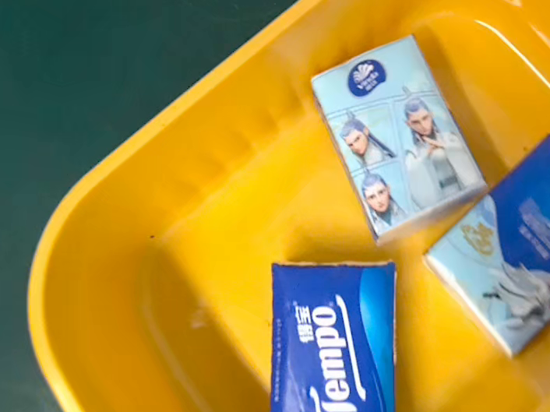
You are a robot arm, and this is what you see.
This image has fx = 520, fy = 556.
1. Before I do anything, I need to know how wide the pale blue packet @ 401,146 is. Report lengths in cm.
around 5.4 centimetres
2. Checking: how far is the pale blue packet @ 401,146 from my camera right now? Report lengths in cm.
around 23.5 centimetres
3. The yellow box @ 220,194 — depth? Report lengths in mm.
around 256 millimetres
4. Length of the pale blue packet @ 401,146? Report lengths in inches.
around 3.0 inches
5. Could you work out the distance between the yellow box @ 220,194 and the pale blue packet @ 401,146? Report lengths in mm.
around 91 millimetres
